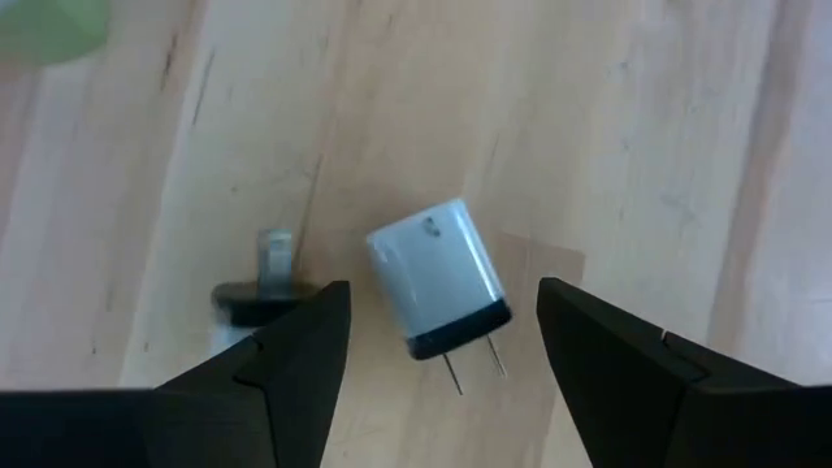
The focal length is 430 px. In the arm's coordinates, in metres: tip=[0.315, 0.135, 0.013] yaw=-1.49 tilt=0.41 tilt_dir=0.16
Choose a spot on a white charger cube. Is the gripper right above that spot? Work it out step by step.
White charger cube: pixel (436, 276)
Spot straight below the gripper: (455, 304)
Error right in the image ≈ -0.004 m
Error up in the image ≈ 0.007 m
Image right, in the arm's axes = (cos(yaw), sin(yaw)) = (cos(-1.49), sin(-1.49)) = (0.081, -0.997)
Image up, in the arm's axes = (-sin(yaw), cos(yaw)) = (0.997, 0.081)
Move = error right × image right + error up × image up = -0.004 × (0.081, -0.997) + 0.007 × (0.997, 0.081) = (0.007, 0.005) m
New position = tip + move = (0.315, 0.135) + (0.007, 0.005) = (0.322, 0.140) m
Length of the move = √(0.007² + 0.005²) = 0.009 m
Lined up (within 0.02 m)? 0.009 < 0.02, so yes
